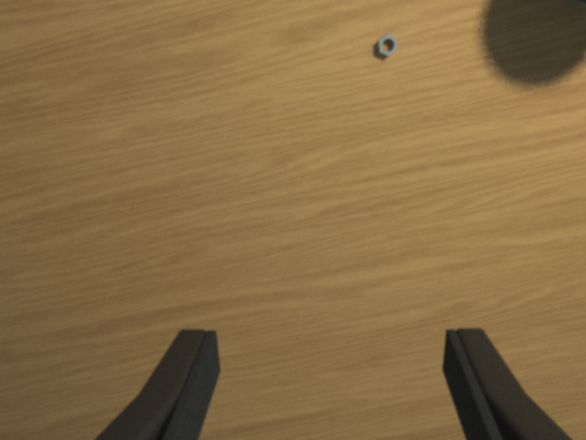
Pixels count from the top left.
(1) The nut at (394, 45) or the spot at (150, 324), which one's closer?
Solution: the nut at (394, 45)
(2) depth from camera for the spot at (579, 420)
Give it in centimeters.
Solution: approximately 46.8 centimeters
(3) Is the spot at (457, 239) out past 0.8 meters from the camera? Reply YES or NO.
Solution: NO
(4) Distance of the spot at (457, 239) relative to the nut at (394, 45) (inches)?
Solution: approximately 6.4 inches
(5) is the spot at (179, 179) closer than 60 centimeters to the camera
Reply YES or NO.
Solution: YES
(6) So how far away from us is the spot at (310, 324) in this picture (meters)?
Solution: approximately 0.441 meters
